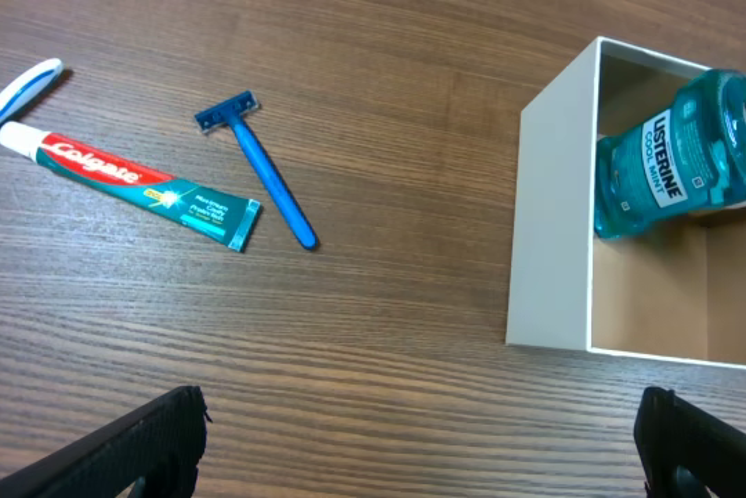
**offset fingertips→the toothbrush near column 43, row 74, gripper frame, all three axes**
left by 234 mm, up by 49 mm, forward by 222 mm

**Exercise: find the lateral displacement from the fingertips to the Listerine bottle near column 688, row 163.**
right by 150 mm

**the blue razor near column 224, row 115 less than 190 mm from the end effector fingertips
Reply YES or NO.**
NO

**Estimate how far the toothpaste tube near column 206, row 209 sits to the left or right of the gripper tips.**
left by 136 mm

